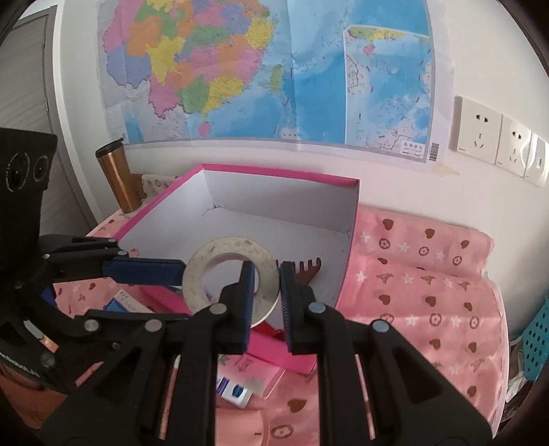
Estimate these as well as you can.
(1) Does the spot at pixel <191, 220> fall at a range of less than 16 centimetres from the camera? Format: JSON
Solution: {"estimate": false}
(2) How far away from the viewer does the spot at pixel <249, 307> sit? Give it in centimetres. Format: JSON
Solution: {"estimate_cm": 8.7}
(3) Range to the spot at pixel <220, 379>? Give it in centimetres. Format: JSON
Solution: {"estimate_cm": 17.4}
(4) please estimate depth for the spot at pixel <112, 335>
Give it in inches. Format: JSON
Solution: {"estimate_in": 2.3}
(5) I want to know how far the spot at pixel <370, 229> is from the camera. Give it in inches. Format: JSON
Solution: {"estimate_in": 12.5}
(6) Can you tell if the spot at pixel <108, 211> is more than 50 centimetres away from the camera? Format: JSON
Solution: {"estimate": true}
